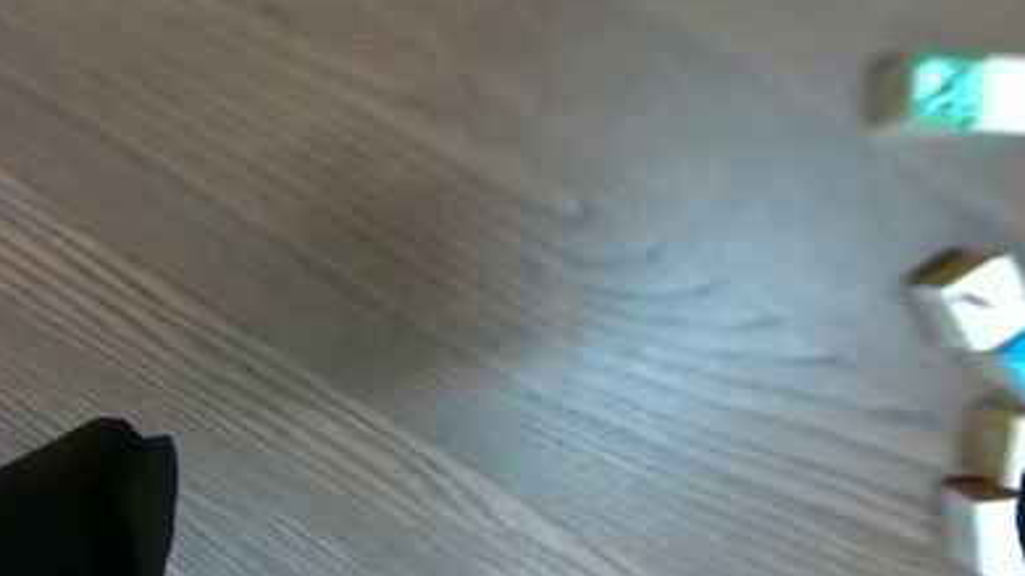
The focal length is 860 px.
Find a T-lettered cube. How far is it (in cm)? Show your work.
Location: (973, 295)
Edges: (935, 325), (1020, 268)
Apparent size = sqrt((1020 - 935)^2 + (325 - 268)^2) = 102 px
True size ≈ 4.2 cm
Distance = focal length * true size / apparent size = 860 * 4.2 / 102 = 35.4 cm
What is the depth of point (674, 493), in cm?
36.7
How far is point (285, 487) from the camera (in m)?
0.354
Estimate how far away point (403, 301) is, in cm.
36.4
